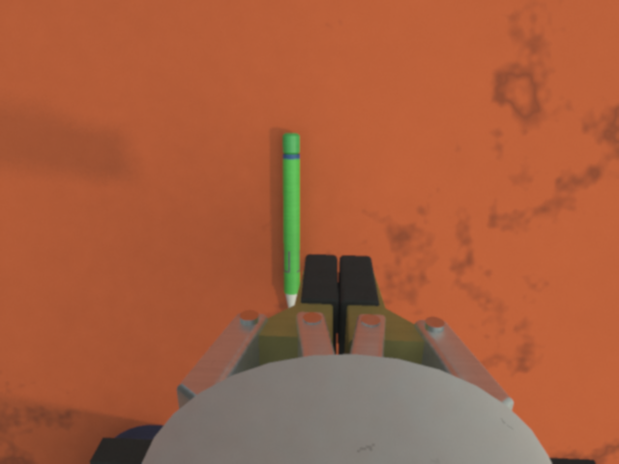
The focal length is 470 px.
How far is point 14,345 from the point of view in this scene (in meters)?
0.256

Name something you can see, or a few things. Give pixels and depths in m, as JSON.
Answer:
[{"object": "pen", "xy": [291, 215], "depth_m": 0.230}]

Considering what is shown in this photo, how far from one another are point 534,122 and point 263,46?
0.135m

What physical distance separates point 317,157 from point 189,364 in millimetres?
134

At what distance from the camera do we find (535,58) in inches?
8.69

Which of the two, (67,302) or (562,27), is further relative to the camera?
(67,302)

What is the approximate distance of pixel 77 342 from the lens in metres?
0.256

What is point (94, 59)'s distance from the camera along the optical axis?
0.219 metres

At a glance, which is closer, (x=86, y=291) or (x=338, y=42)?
(x=338, y=42)

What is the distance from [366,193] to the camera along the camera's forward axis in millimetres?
236

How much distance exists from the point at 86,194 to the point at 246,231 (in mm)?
81

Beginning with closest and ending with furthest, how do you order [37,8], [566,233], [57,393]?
[37,8] < [566,233] < [57,393]

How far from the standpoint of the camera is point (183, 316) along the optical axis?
0.253 m

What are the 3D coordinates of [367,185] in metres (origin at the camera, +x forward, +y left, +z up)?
(0.235, -0.029, 0.023)

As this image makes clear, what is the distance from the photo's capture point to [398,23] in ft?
0.710

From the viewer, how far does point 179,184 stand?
23.4 cm

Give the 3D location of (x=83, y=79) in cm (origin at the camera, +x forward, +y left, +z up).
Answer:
(22.2, 10.6, 7.2)

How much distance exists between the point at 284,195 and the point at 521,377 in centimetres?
16.8
